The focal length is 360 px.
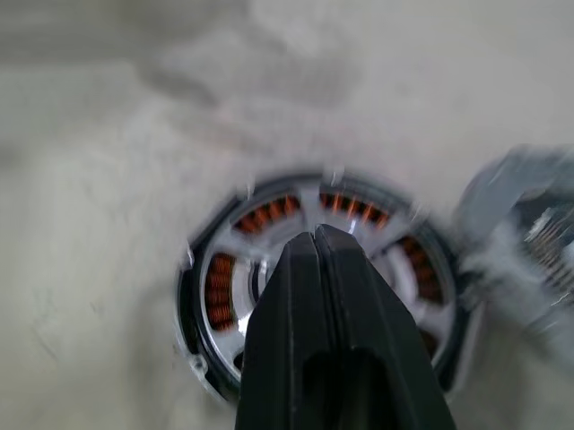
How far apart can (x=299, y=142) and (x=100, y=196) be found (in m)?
0.09

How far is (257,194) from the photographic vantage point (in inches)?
5.08

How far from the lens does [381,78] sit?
0.693 ft

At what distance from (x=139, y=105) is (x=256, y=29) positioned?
0.11m

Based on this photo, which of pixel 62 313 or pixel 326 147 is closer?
pixel 62 313

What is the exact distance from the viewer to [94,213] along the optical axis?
0.474 feet

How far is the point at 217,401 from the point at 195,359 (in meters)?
0.01

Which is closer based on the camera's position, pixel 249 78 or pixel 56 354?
pixel 56 354

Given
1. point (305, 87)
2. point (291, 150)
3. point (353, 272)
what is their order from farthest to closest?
point (305, 87)
point (291, 150)
point (353, 272)

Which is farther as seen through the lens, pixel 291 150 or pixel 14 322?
pixel 291 150

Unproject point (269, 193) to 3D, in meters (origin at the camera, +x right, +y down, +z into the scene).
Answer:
(-0.005, -0.008, 0.130)

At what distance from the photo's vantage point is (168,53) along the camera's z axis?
225mm

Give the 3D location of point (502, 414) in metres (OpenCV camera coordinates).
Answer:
(0.062, 0.057, 0.100)

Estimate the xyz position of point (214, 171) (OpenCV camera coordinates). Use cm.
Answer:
(-3.1, -2.0, 16.2)

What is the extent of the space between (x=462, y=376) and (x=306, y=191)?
0.246ft

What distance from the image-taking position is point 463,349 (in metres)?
0.10

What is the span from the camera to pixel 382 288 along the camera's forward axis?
0.225ft

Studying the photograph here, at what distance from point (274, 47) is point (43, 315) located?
19.7 centimetres

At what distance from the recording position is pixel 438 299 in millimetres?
104

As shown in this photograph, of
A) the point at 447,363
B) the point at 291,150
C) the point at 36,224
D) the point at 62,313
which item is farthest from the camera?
the point at 291,150

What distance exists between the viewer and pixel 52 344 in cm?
11.2

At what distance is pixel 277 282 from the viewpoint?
70 millimetres
